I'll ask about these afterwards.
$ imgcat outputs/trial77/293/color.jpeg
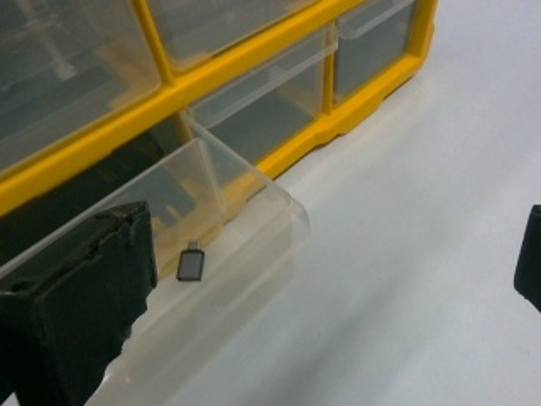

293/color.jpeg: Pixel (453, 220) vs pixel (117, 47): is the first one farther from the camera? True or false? true
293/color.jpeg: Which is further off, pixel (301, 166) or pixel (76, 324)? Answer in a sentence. Pixel (301, 166) is more distant.
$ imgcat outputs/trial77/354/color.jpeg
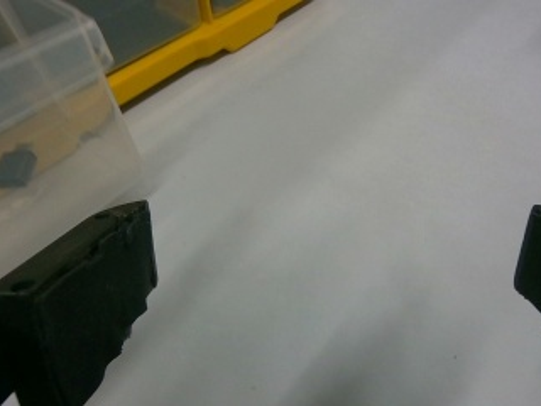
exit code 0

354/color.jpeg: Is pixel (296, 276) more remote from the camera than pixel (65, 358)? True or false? true
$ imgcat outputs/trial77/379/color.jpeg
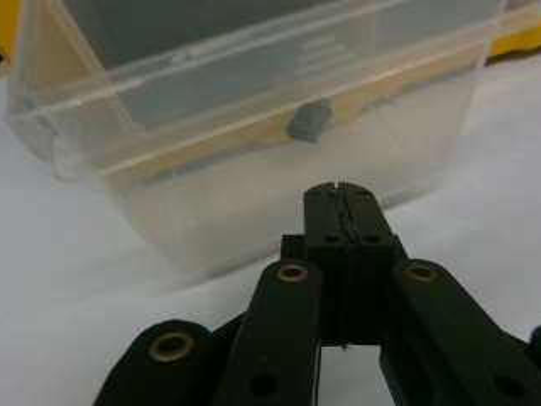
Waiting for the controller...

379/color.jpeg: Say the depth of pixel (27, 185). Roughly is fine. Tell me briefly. Close to 22 cm.
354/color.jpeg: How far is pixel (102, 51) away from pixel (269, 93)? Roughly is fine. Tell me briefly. About 15 cm, straight-line.
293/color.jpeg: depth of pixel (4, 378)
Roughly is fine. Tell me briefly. Roughly 6 cm from the viewpoint.
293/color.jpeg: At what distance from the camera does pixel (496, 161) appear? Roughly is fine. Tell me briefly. 29 cm from the camera.
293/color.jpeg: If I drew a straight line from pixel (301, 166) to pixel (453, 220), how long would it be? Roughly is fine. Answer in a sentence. I get 13 cm.
